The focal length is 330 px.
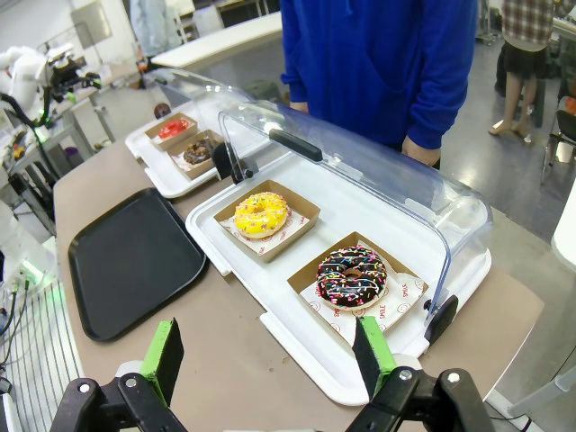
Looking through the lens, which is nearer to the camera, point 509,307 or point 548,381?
point 509,307

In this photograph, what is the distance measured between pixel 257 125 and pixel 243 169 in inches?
7.19

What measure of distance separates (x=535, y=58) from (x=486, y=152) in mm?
732

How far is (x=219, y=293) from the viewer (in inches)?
19.19

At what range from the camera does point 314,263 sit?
456mm

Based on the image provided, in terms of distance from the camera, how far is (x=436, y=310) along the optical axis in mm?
335

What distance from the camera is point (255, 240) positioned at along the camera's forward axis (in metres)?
0.539

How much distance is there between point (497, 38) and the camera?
3.088 m

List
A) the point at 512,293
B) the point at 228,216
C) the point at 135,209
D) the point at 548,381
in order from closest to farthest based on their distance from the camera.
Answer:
the point at 512,293 → the point at 228,216 → the point at 135,209 → the point at 548,381

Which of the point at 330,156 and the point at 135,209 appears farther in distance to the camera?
the point at 135,209

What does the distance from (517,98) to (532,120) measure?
34.9cm

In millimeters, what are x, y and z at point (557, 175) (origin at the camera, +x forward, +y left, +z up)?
(1491, -1649, 286)

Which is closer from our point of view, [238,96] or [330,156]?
[330,156]

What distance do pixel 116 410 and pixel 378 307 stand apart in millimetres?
371

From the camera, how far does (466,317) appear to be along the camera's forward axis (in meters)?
0.377

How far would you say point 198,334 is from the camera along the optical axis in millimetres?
445

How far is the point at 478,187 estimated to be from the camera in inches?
62.16

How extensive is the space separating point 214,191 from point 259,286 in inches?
11.08

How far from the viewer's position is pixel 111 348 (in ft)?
1.477

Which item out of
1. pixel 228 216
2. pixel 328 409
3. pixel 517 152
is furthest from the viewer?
pixel 517 152

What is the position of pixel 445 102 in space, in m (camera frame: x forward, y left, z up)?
(0.487, -0.268, 0.206)

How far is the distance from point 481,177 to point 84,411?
6.472 ft

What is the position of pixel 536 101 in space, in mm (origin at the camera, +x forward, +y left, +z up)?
(1714, -1766, 862)
